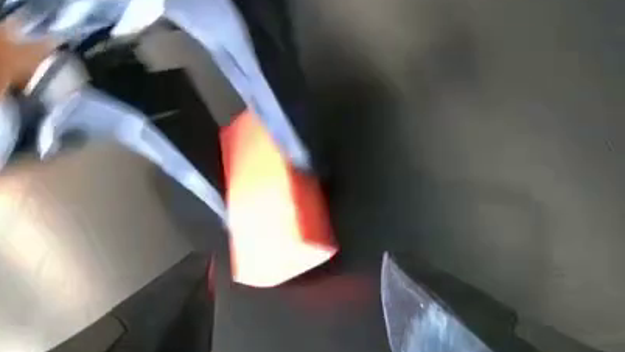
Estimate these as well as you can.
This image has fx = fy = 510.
Calculate the distance from the surface at (445, 172) to the surface at (325, 10).

9.6 centimetres

Tell me which of the surface at (104, 329) and the surface at (75, 159) sits nearer to the lens.

The surface at (104, 329)

In terms of depth, which comes first from the camera: the surface at (448, 153) or the surface at (325, 10)?

The surface at (448, 153)

So how far away from us is the surface at (445, 172) in this picture?

16.3 centimetres

What's the z-distance of the surface at (395, 198) from the camera?

16.8 centimetres

Distance of the surface at (296, 287) from the lens?

17.2 centimetres

Checking: how far is the surface at (395, 198) from the surface at (448, 153)?

2.2 centimetres

Between the surface at (75, 159) and the surface at (296, 287), how far is it?

17.0 centimetres

